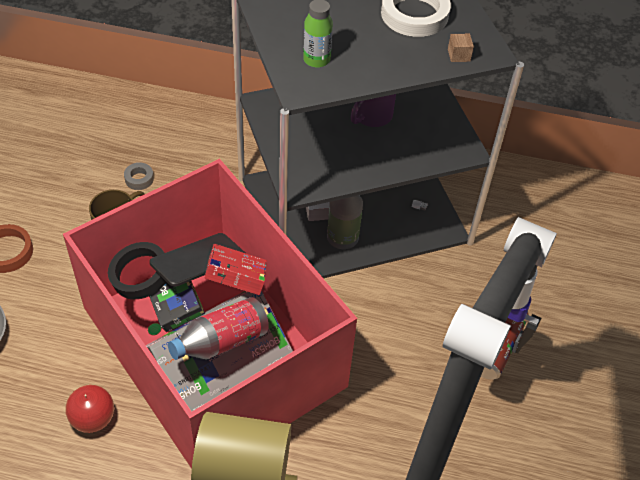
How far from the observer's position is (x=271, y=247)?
159.9 cm

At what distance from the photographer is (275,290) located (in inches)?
66.29

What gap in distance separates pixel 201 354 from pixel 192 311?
116mm

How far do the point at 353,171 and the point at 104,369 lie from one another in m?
0.55

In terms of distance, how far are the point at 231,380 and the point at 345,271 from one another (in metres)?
0.35

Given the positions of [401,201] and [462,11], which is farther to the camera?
[401,201]

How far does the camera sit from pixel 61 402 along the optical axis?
1578 millimetres

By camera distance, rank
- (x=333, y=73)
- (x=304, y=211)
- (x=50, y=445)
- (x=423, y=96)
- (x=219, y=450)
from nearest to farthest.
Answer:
(x=219, y=450) → (x=333, y=73) → (x=50, y=445) → (x=423, y=96) → (x=304, y=211)

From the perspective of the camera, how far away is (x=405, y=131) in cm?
167.3

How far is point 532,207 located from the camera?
1885 millimetres

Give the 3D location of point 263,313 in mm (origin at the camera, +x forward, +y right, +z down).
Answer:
(1489, -90, 117)

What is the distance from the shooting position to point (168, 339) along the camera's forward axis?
1.49 m

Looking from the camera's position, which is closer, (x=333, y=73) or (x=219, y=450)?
(x=219, y=450)

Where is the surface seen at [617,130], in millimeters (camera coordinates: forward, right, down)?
(1862, 593, -218)

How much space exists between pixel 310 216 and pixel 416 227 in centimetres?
20.9

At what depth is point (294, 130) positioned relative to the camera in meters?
1.66

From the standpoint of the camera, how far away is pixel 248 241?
1685mm
